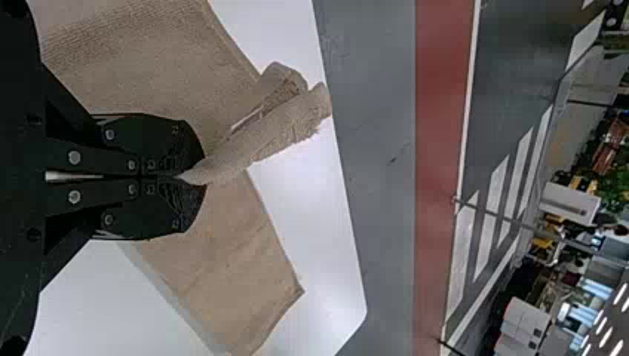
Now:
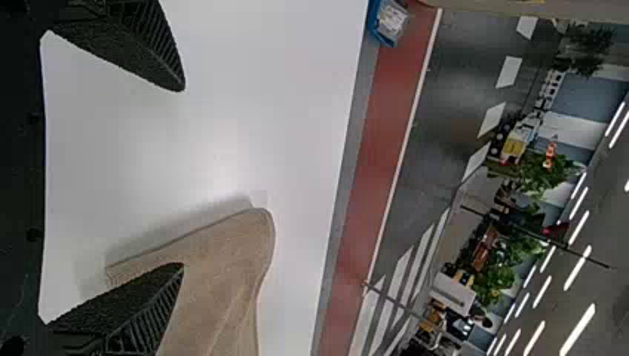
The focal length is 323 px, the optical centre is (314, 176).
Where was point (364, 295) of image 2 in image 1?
[456, 213]
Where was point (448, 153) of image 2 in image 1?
[540, 41]
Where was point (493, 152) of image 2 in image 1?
[609, 23]
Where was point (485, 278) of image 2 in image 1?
[614, 181]
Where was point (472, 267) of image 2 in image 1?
[593, 172]
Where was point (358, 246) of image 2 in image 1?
[438, 161]
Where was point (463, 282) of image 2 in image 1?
[582, 189]
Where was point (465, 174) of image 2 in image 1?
[569, 61]
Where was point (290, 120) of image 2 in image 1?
out of view
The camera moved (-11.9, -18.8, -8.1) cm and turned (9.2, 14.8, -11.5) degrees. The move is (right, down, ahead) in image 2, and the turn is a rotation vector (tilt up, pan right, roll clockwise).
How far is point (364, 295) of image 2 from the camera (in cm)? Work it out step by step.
Match in image 1: (456, 213)
Lens distortion: small
With the camera's turn undone = (456, 213) rotated by (-9.2, -14.8, 11.5) degrees = (354, 281)
Shift in y = 281 − 295 = -14 px
Pixels from centre = 281 − 176 = 105 px
Depth = (focal length × move down − pixels from centre × move ahead) ÷ shift = (323 × (-18.8) − 105 × (-8.1)) ÷ (-14) = (-6072.4 − (-850.5)) ÷ (-14) = -5221.9 ÷ (-14) = 373.0 cm
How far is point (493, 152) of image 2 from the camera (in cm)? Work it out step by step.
Match in image 1: (609, 23)
Lens distortion: small
With the camera's turn undone = (609, 23) rotated by (-9.2, -14.8, 11.5) degrees = (489, 143)
Shift in y = 143 − 152 = -9 px, too small to triangulate
Estimated depth ≈ 713.4 cm
